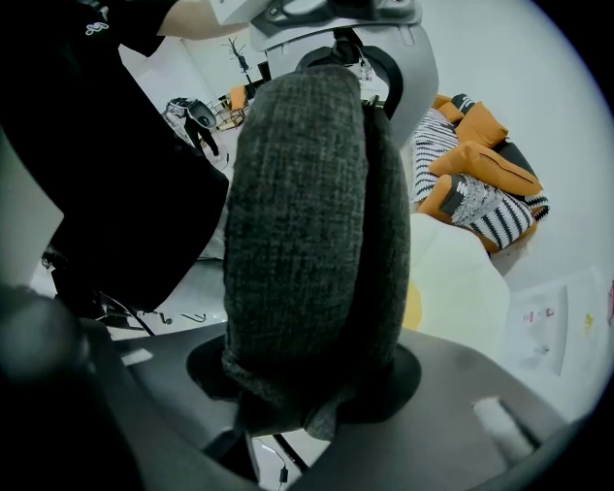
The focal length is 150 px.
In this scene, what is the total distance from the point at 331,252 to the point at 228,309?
0.140 feet

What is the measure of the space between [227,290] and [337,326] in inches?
1.79

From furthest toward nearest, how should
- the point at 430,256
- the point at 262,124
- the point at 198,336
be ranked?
1. the point at 430,256
2. the point at 198,336
3. the point at 262,124

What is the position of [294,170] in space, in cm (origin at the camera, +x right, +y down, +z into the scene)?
(-0.4, -2.4, 4.3)

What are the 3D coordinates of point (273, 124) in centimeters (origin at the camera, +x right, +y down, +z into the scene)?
(-1.1, -4.0, 4.0)

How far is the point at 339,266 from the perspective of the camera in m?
0.051

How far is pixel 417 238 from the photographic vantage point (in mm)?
609

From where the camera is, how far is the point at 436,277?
548 mm

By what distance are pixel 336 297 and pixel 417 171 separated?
1108mm

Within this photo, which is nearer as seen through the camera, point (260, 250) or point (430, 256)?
point (260, 250)

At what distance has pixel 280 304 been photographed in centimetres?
4.9

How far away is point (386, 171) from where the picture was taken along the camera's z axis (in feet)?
0.164

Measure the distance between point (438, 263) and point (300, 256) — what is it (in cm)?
78.1

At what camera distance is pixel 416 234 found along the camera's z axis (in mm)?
614

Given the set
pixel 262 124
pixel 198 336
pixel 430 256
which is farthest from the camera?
pixel 430 256

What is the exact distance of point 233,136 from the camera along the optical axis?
2391 mm

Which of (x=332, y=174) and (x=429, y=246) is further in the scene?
(x=429, y=246)

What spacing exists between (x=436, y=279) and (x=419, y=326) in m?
0.252

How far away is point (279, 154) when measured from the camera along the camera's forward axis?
0.137ft

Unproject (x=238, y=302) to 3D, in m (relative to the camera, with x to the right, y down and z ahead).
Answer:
(-0.024, 0.020, 0.047)

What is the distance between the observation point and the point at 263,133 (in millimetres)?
40

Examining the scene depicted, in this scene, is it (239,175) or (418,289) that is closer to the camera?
(239,175)

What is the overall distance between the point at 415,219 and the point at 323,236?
2.586 ft
